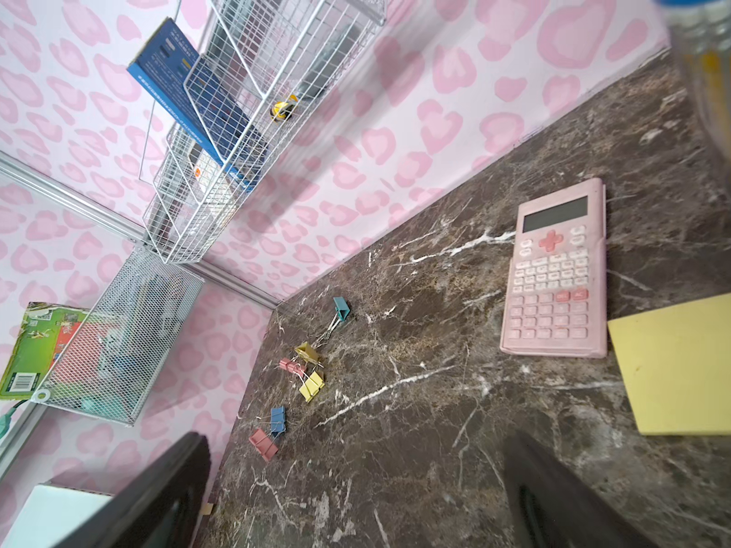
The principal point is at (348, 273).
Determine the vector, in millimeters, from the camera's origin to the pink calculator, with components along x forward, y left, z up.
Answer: [273, -184, -16]
